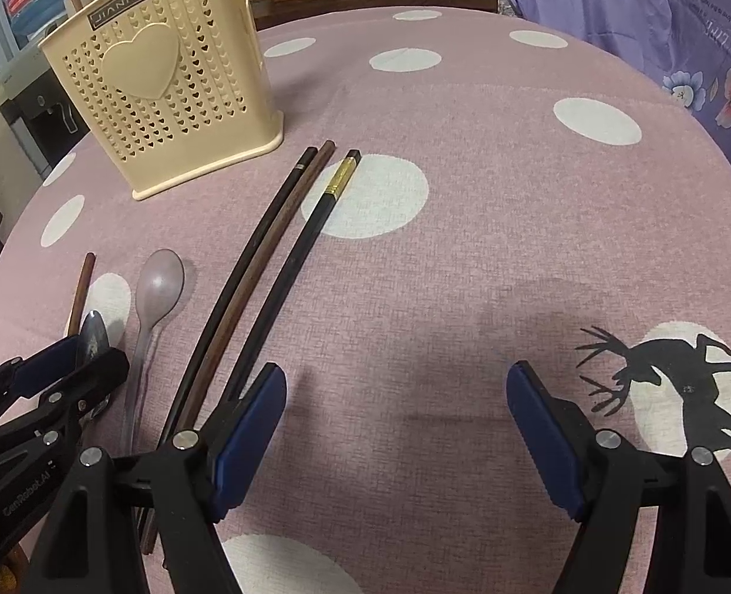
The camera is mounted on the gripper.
**Find which of pixel column 474, row 352 and the round table at column 512, row 244 lies farther from the camera. Answer in JSON.**
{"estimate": "round table at column 512, row 244"}

**What's the camera depth reading for pixel column 323, row 309, in mm? Roughly is fine. Answer in JSON.**
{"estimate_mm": 155}

**Pixel column 480, row 445 — depth, in mm? Roughly is fine. Answer in JSON.**
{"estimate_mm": 113}

**How far into the scene is pixel column 518, row 537, counting from the camera, in mm? Roughly is fine. Answer in JSON.**
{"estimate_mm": 92}

**What's the range from the camera to pixel column 97, row 376, in mm? Roughly is fine. Answer in JSON.**
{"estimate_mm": 128}

**What's the as-the-crow-flies distance from pixel column 474, row 352 to the round table at column 512, row 244, in mm? Roughly is fine. Answer in JSON.**
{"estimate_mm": 57}

**What's the camera depth reading for pixel column 401, row 354, in mm? Roughly is fine. Answer in JSON.**
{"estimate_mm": 138}

